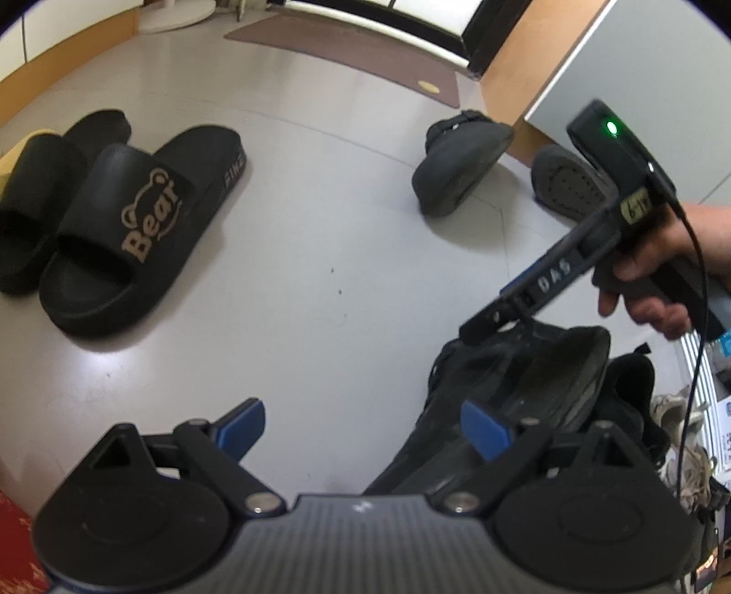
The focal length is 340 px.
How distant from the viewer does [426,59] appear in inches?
28.08

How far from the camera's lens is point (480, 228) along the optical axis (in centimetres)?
42.9

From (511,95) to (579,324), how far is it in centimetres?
52.9

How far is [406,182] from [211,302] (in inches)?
11.55

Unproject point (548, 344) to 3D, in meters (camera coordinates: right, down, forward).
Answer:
(0.150, 0.019, 0.241)

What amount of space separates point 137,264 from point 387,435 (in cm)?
23.7

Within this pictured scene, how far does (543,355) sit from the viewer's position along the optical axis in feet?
0.772

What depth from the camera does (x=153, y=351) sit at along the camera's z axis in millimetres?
229

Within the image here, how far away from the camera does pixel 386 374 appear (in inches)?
11.46

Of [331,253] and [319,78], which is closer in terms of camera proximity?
[331,253]

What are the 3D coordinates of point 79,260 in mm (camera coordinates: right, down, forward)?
(-222, -48, 194)

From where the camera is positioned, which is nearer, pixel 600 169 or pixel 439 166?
pixel 600 169

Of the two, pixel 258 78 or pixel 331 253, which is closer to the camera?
pixel 331 253

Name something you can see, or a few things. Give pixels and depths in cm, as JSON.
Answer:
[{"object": "brown doormat", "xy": [347, 55], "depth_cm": 57.0}, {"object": "wooden baseboard", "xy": [507, 78], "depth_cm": 61.4}, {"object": "pale floor", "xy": [320, 256], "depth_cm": 32.0}]

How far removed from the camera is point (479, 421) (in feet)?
0.381

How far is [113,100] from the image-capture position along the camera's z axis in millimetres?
322

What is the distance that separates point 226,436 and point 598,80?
71.1 centimetres

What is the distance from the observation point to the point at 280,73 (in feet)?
1.505
